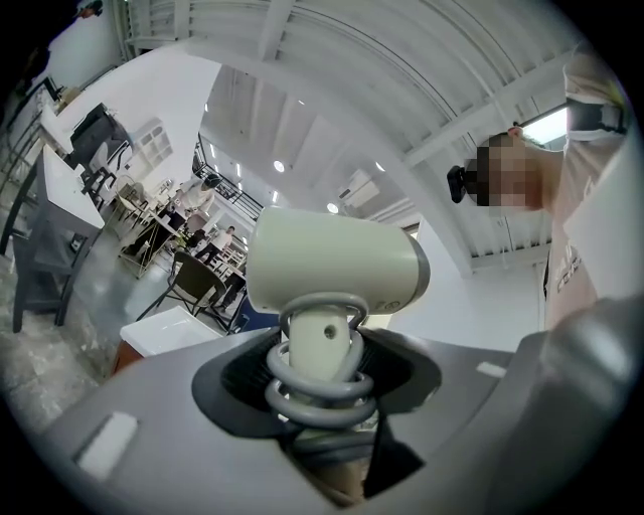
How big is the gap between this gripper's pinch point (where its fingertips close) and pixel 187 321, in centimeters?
79.3

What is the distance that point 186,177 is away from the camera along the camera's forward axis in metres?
3.32

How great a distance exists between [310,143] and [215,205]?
4.72 meters

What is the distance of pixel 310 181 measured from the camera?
6976 millimetres

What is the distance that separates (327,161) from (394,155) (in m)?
5.17

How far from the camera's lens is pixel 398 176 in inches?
54.41

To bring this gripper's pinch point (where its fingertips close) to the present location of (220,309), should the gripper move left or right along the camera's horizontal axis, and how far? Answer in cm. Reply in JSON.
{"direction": "left", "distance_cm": 172.8}

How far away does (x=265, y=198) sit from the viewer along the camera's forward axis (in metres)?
8.06

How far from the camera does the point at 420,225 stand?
360.6 centimetres

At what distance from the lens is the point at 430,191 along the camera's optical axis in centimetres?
141.6

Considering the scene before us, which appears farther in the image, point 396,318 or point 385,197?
point 385,197

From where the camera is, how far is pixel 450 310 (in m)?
1.83

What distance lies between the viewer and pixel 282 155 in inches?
248.20

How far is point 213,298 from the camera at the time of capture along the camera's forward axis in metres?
1.18

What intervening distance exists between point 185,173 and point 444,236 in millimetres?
5986

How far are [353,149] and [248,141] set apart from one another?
5.28m

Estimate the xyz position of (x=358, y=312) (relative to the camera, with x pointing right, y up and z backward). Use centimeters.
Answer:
(2.8, -4.1, -10.1)

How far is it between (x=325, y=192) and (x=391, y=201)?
315.7cm

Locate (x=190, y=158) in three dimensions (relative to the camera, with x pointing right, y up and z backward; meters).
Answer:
(-3.578, 2.698, -3.060)

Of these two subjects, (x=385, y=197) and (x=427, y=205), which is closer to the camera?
(x=427, y=205)

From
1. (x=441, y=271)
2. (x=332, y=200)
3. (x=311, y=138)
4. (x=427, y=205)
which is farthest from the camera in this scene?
(x=332, y=200)

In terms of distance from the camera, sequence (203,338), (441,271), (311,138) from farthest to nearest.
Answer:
(311,138) > (441,271) > (203,338)

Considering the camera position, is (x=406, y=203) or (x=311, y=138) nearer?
(x=406, y=203)

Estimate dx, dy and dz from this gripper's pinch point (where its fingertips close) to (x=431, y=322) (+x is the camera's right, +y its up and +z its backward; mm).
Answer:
(1766, -1019, -1864)

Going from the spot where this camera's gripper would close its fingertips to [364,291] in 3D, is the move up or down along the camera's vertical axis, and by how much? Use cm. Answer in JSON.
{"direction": "up", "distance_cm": 2.8}

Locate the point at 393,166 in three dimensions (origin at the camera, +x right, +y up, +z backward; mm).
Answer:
(755, 893, -1320)

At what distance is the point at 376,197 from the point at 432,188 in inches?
180.55
